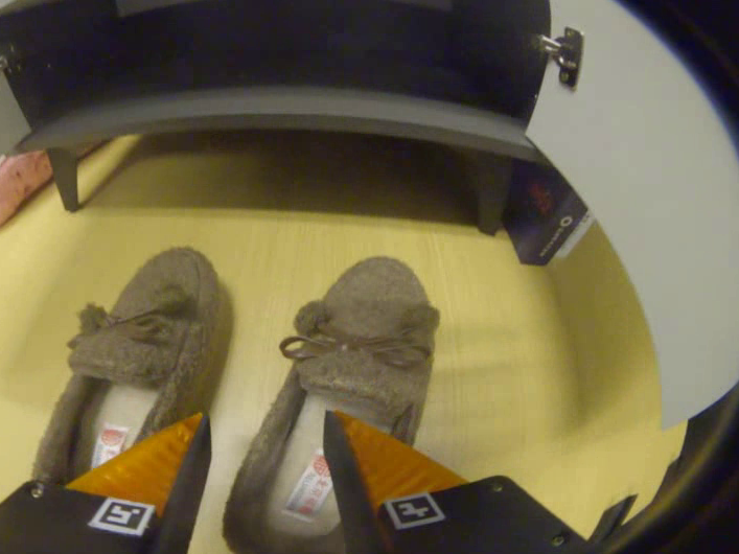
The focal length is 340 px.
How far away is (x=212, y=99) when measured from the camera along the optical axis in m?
0.196

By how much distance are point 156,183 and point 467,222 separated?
333mm

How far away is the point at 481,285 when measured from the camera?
11.15 inches

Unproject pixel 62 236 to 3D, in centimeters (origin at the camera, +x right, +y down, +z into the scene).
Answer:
(-29.5, -5.0, 22.5)

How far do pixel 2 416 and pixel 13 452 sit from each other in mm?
37

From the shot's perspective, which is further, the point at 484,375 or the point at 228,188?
the point at 228,188

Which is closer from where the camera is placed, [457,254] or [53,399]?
[53,399]

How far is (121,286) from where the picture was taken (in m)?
0.210

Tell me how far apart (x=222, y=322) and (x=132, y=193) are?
20.9 cm

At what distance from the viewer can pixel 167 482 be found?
0.070 meters

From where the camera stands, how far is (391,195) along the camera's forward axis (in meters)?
0.338

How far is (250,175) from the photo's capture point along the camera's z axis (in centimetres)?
32.5

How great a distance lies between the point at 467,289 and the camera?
0.278m

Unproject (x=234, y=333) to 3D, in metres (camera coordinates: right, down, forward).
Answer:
(-0.091, 0.045, 0.214)

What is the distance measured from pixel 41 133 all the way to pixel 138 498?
12.66 inches

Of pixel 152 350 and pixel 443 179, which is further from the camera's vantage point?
pixel 443 179

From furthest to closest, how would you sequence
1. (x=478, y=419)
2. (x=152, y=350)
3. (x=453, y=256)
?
(x=453, y=256) > (x=478, y=419) > (x=152, y=350)

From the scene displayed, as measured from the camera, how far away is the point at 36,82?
0.142 meters

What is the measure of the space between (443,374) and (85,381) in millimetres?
232

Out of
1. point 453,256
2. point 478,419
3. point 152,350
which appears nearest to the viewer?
point 152,350

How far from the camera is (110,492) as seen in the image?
0.055 meters

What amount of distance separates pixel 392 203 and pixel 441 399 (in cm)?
21.1

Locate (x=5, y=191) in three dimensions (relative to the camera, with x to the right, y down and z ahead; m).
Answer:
(-0.384, -0.119, 0.192)
